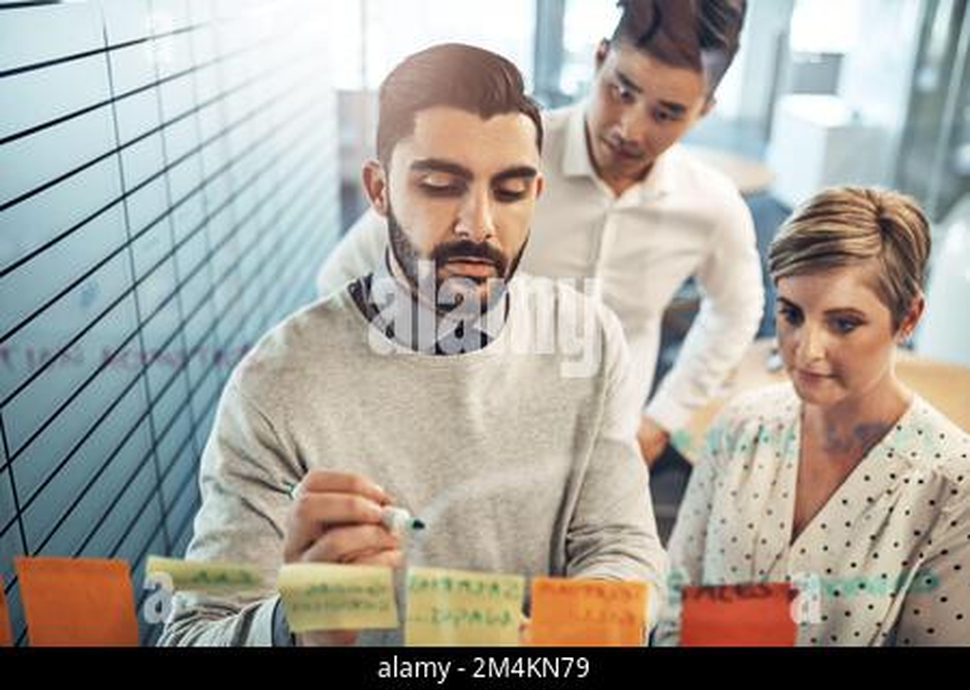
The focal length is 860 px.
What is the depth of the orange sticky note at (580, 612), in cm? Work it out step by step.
Opposite edges: (529, 613), (647, 616)
Actual size: about 9.7 cm
Apparent size = sqrt((647 - 529)^2 + (616 - 613)^2) = 118 px
Depth = focal length * actual size / apparent size = 860 * 9.7 / 118 = 70.7 cm
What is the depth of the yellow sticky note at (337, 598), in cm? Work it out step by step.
Opposite edges: (280, 597), (395, 592)
Actual size: about 9.0 cm
Apparent size = sqrt((395 - 280)^2 + (597 - 592)^2) = 115 px
Depth = focal length * actual size / apparent size = 860 * 9.0 / 115 = 67.3 cm
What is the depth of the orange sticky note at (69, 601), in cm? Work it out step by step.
Opposite edges: (21, 600), (134, 600)
Actual size: about 9.3 cm
Apparent size = 134 - 21 = 113 px
Depth = focal length * actual size / apparent size = 860 * 9.3 / 113 = 70.8 cm
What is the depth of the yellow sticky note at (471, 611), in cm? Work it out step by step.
Opposite edges: (404, 605), (523, 608)
Actual size: about 9.7 cm
Apparent size = sqrt((523 - 404)^2 + (608 - 605)^2) = 119 px
Depth = focal length * actual size / apparent size = 860 * 9.7 / 119 = 70.1 cm
